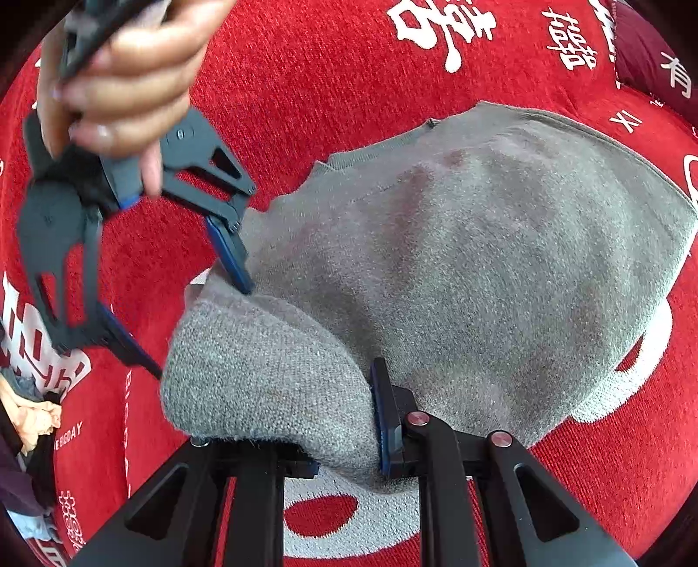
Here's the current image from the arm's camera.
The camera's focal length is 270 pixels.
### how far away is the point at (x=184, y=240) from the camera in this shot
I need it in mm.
Around 306mm.

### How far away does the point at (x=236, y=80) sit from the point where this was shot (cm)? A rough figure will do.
Roughly 23cm.

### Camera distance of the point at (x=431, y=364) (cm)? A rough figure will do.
Looks like 12cm.

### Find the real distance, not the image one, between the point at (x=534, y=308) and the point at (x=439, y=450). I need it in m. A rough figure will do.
Straight line: 0.09m.

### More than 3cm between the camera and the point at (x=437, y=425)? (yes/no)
Yes

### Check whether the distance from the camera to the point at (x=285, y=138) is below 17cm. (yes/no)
No

